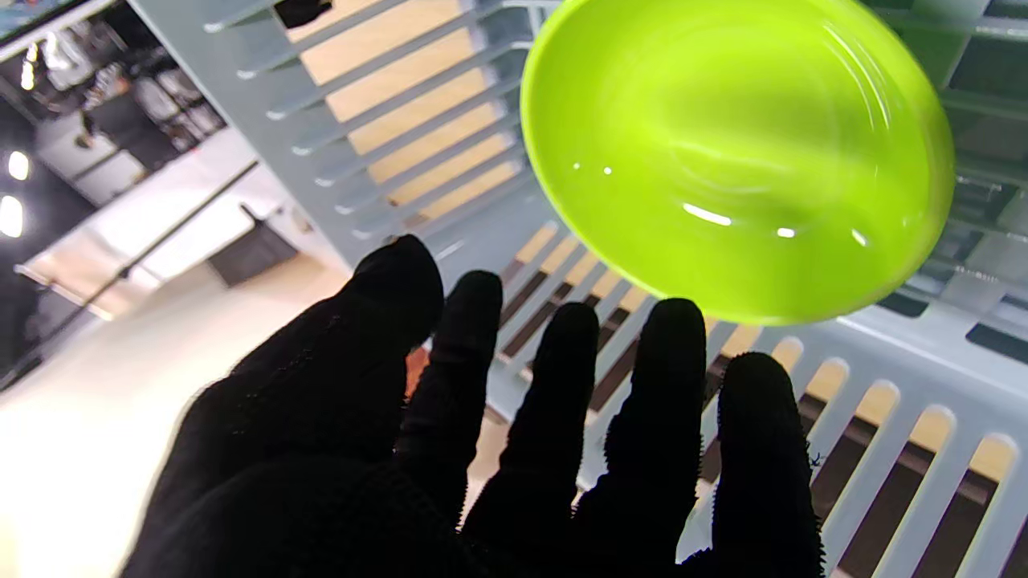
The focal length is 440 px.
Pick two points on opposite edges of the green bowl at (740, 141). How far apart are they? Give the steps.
Actual size ≈ 14.5 cm
Edges: (532, 162), (953, 162)
Size in the image = 953 - 532 = 421 px
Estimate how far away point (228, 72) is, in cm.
19.9
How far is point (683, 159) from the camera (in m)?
0.199
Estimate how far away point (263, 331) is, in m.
0.679
